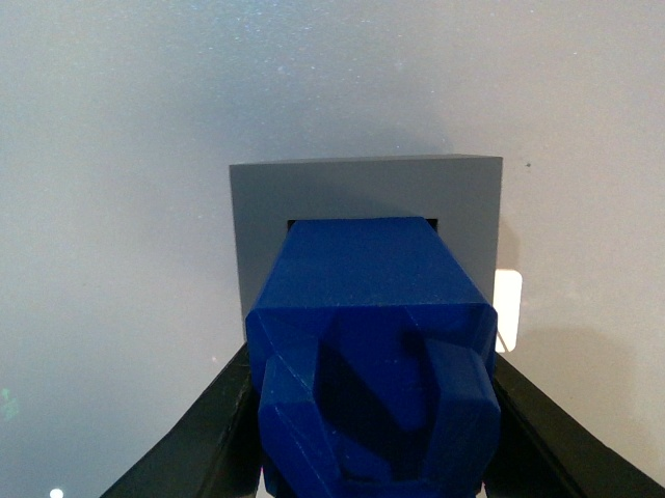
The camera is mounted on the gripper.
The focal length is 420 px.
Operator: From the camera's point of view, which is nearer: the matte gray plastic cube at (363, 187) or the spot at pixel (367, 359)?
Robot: The spot at pixel (367, 359) is closest.
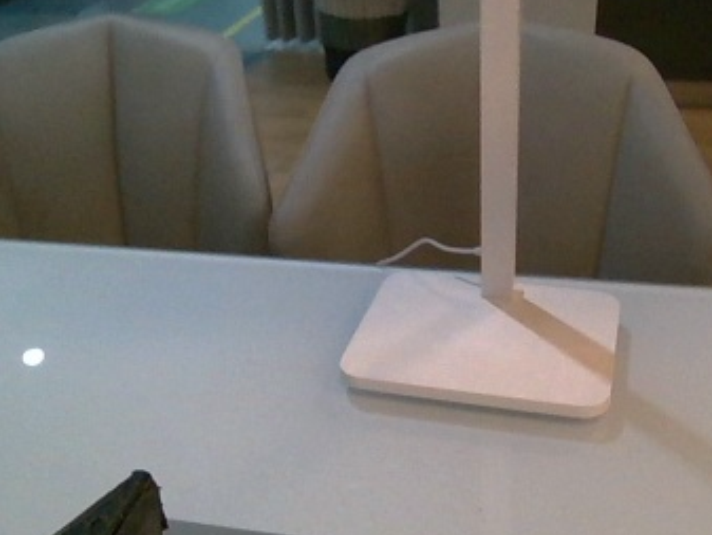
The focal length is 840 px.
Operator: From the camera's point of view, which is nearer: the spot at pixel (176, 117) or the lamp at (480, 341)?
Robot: The lamp at (480, 341) is closest.
